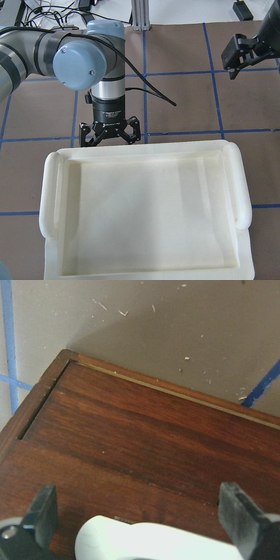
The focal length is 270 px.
vertical gripper jog to the white handle near (154, 542) in wrist frame:
down: 0.038 m
measured depth of the white handle near (154, 542):
0.168 m
the white handle near (154, 542) left/right from fingers:
right: 0.011 m
